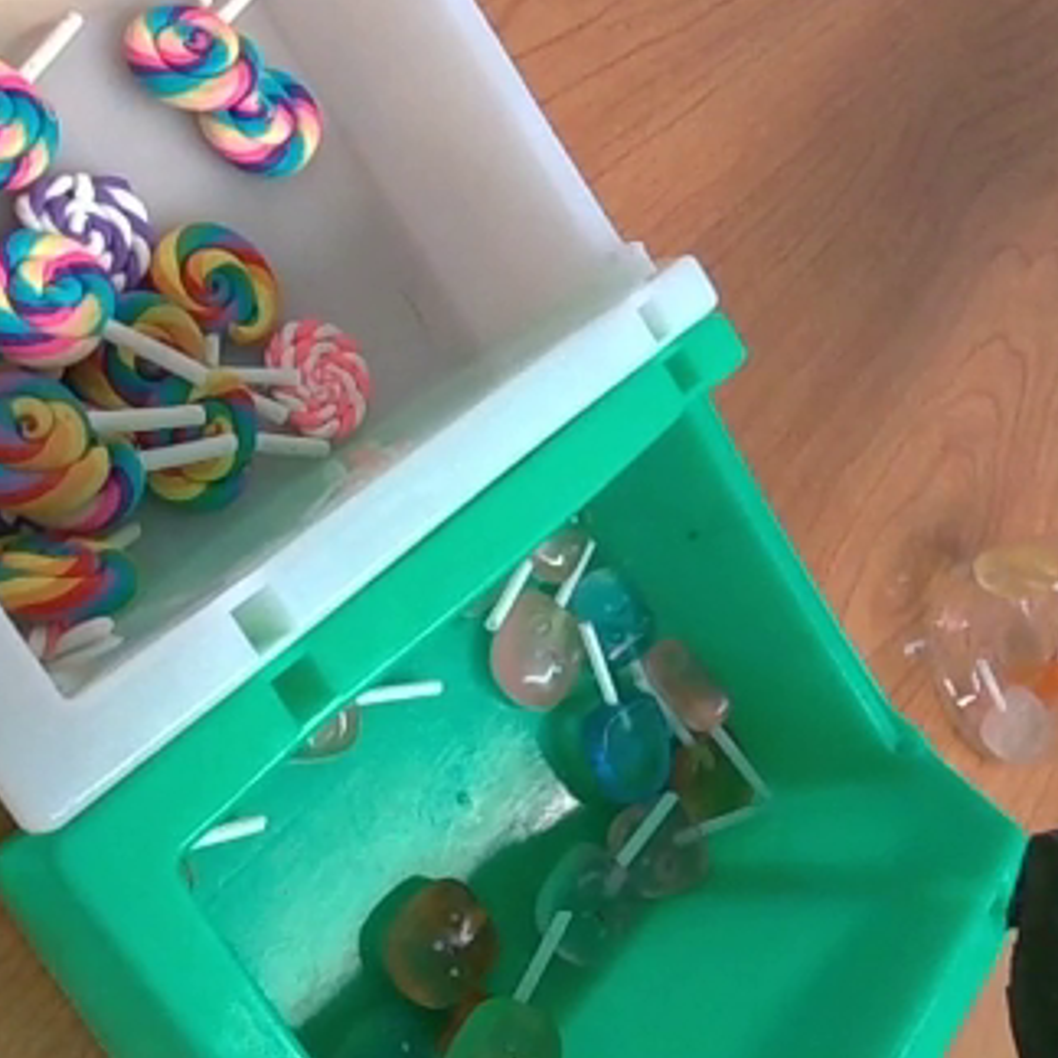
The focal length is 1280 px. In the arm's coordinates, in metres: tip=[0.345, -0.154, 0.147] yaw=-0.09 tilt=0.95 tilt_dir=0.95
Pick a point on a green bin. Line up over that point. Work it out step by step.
Green bin: pixel (866, 1040)
Where the gripper would land: (166, 912)
Error right in the image ≈ 0.124 m
Error up in the image ≈ -0.019 m
Image right, in the arm's axes = (cos(yaw), sin(yaw)) = (cos(-0.09), sin(-0.09)) = (0.996, -0.090)
Image up, in the arm's axes = (-sin(yaw), cos(yaw)) = (0.090, 0.996)
Move = error right * image right + error up * image up = 0.124 * (0.996, -0.090) + (-0.019) * (0.090, 0.996) = (0.122, -0.030) m
Target = tip + move = (0.345, -0.154) + (0.122, -0.030) = (0.467, -0.184) m
Distance to move = sqrt(0.122^2 + (-0.030)^2) = 0.126 m
Already lined up (within 0.02 m)? 0.126 >= 0.02, so no
